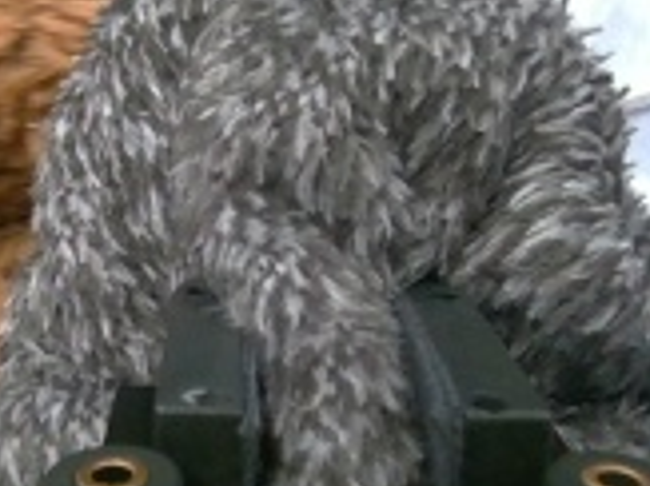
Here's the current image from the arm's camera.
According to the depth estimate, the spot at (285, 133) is 9 cm from the camera.
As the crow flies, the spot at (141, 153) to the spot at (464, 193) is 4 cm.
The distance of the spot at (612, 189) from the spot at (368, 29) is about 3 cm.
